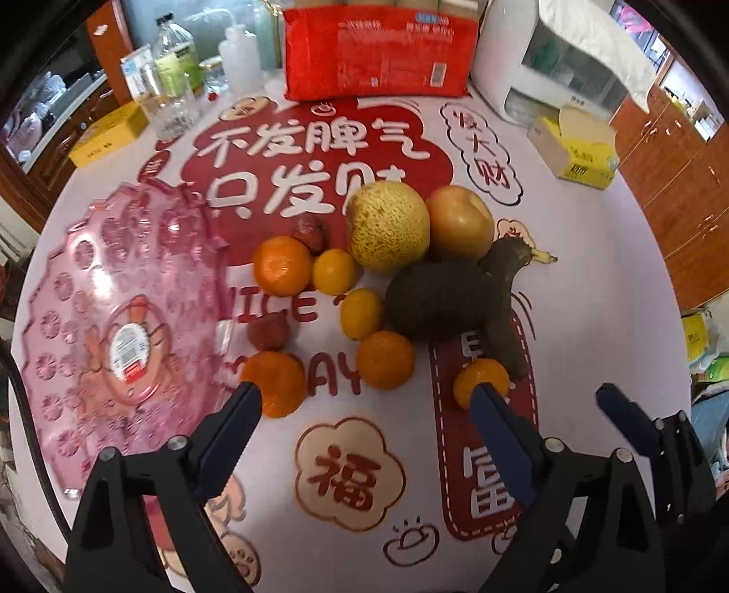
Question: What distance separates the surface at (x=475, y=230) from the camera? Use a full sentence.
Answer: In this image, the depth of the surface at (x=475, y=230) is roughly 196 millimetres.

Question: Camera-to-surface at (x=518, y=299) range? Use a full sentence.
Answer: The distance between the lens and the surface at (x=518, y=299) is 235 millimetres.

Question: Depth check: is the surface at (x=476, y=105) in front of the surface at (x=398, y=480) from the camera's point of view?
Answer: nope

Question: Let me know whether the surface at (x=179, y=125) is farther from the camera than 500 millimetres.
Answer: nope

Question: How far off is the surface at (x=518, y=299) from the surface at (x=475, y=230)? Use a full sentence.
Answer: As the crow flies, the surface at (x=475, y=230) to the surface at (x=518, y=299) is 88 millimetres.

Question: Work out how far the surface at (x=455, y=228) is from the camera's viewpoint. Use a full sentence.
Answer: From the viewpoint of this photo, the surface at (x=455, y=228) is 197 millimetres away.

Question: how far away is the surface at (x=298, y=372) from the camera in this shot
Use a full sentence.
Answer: The estimated depth of the surface at (x=298, y=372) from the camera is 178 millimetres.

